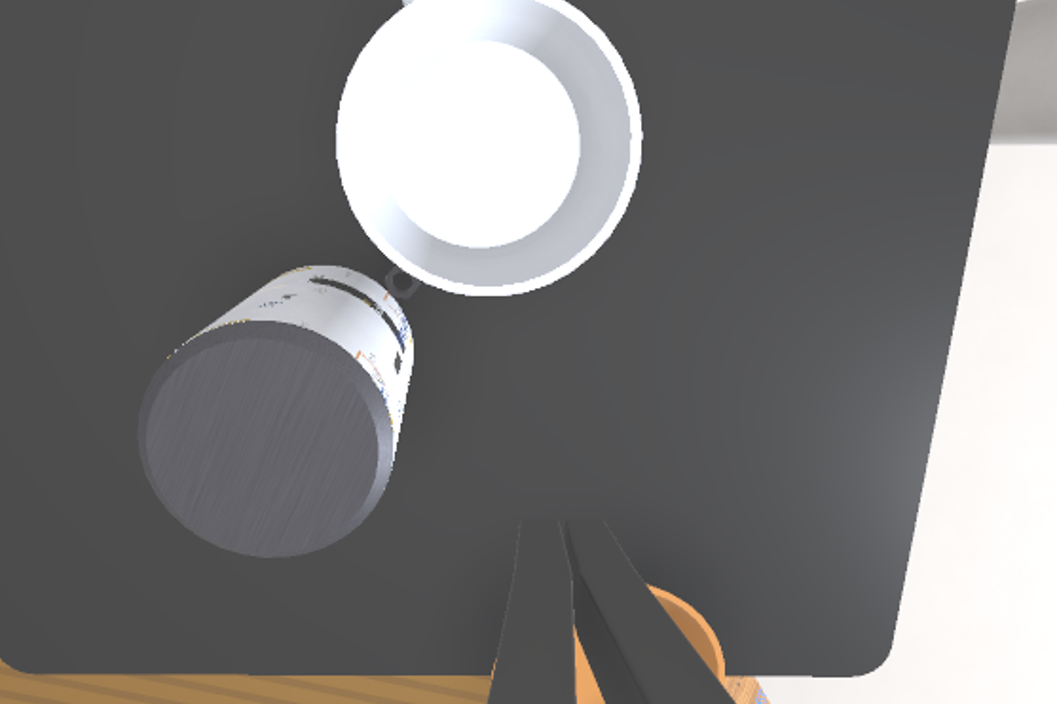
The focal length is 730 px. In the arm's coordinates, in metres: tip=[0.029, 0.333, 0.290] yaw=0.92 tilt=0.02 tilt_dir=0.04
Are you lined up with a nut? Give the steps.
Nut: pixel (395, 291)
Spot straight below the gripper: (496, 304)
Gap right in the image ~ -0.042 m
Gap up in the image ~ 0.008 m
Image right, in the arm's axes = (cos(yaw), sin(yaw)) = (cos(0.92), sin(0.92)) = (0.606, 0.796)
Image up, in the arm's axes = (-sin(yaw), cos(yaw)) = (-0.796, 0.606)
Move = gap right * image right + gap up * image up = -0.042 * (0.606, 0.796) + 0.008 * (-0.796, 0.606) = (-0.032, -0.029) m
Target = tip + move = (0.029, 0.333) + (-0.032, -0.029) = (-0.003, 0.304) m
Length of the move = sqrt((-0.032)**2 + (-0.029)**2) = 0.043 m
Lined up (within 0.02 m)? 0.043 >= 0.02, so no
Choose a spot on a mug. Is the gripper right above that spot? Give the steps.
Mug: pixel (484, 129)
Spot straight below the gripper: (496, 304)
Gap right in the image ~ -0.006 m
Gap up in the image ~ 0.072 m
Image right, in the arm's axes = (cos(yaw), sin(yaw)) = (cos(0.92), sin(0.92)) = (0.606, 0.796)
Image up, in the arm's axes = (-sin(yaw), cos(yaw)) = (-0.796, 0.606)
Move = gap right * image right + gap up * image up = -0.006 * (0.606, 0.796) + 0.072 * (-0.796, 0.606) = (-0.061, 0.039) m
Target = tip + move = (0.029, 0.333) + (-0.061, 0.039) = (-0.032, 0.372) m
Length of the move = sqrt((-0.061)**2 + 0.039**2) = 0.072 m
Lined up (within 0.02 m)? 0.072 >= 0.02, so no
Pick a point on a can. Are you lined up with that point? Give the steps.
Can: pixel (281, 414)
Spot straight below the gripper: (496, 304)
Gap right in the image ~ -0.067 m
Gap up in the image ~ -0.008 m
Image right, in the arm's axes = (cos(yaw), sin(yaw)) = (cos(0.92), sin(0.92)) = (0.606, 0.796)
Image up, in the arm's axes = (-sin(yaw), cos(yaw)) = (-0.796, 0.606)
Move = gap right * image right + gap up * image up = -0.067 * (0.606, 0.796) + (-0.008) * (-0.796, 0.606) = (-0.034, -0.058) m
Target = tip + move = (0.029, 0.333) + (-0.034, -0.058) = (-0.005, 0.275) m
Length of the move = sqrt((-0.034)**2 + (-0.058)**2) = 0.067 m
Lined up (within 0.02 m)? 0.067 >= 0.02, so no
